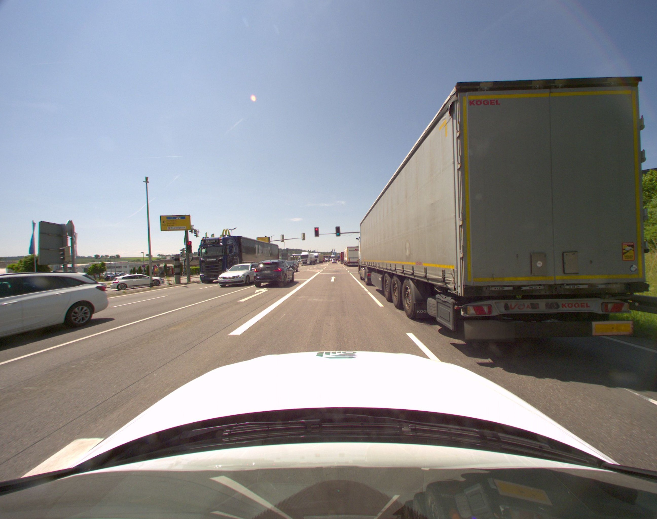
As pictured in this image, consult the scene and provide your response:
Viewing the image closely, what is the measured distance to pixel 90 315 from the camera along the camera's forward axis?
22.1 ft

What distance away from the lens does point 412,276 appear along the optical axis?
5.78 metres

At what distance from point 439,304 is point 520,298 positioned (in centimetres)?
224

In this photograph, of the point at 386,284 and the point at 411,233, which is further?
the point at 386,284

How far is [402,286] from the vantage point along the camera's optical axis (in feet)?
22.6

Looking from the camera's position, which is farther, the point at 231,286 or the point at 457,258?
the point at 231,286

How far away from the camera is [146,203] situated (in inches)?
783

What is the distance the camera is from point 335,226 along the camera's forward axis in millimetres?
33159

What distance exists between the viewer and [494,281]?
3.03 metres

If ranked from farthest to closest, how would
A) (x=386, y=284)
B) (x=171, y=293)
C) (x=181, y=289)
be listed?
1. (x=181, y=289)
2. (x=171, y=293)
3. (x=386, y=284)

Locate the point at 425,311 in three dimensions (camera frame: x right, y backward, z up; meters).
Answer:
(1.99, -5.32, -1.14)

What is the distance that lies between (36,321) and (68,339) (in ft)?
3.72

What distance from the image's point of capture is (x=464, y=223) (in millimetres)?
3302

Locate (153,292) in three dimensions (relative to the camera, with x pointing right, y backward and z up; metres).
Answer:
(-11.55, -15.79, -2.16)

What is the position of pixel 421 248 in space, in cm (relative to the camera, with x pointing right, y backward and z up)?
(180, -498, 20)

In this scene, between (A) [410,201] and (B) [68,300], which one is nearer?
(A) [410,201]

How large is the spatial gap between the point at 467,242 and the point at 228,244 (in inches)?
822

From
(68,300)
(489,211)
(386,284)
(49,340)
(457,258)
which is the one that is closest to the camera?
(489,211)

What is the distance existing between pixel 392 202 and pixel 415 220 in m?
2.27

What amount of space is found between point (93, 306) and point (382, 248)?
8.88 meters

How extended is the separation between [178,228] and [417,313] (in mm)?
23510

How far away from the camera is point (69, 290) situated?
626 centimetres

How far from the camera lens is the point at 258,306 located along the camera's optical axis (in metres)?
8.26
